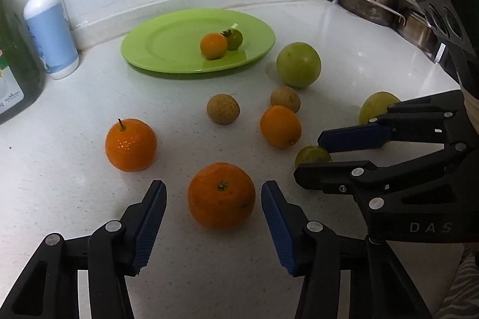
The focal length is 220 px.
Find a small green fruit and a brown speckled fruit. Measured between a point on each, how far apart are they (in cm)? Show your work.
Small green fruit: at (234, 39), depth ≈ 26.3 cm
Brown speckled fruit: at (222, 108), depth ≈ 18.0 cm
Gap across the image ≈ 10.1 cm
Depth gap = 26.3 - 18.0 = 8.3 cm
Distance = √(gap across the image² + depth gap²) = √(10.1² + 8.3²) = 13.1 cm
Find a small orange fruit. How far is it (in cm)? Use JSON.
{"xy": [213, 46], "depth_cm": 24.3}
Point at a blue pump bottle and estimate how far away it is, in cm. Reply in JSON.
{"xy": [50, 31], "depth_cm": 21.0}
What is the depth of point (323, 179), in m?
0.112
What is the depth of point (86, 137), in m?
0.188
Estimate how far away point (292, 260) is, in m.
0.061
